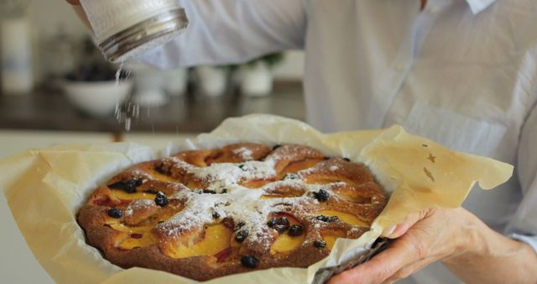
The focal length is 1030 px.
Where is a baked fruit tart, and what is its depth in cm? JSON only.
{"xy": [231, 211], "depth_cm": 83.5}
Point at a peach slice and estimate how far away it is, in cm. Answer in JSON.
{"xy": [203, 244], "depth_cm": 80.9}
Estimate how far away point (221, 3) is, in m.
1.13
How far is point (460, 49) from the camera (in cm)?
99.7
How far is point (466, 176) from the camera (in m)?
0.84
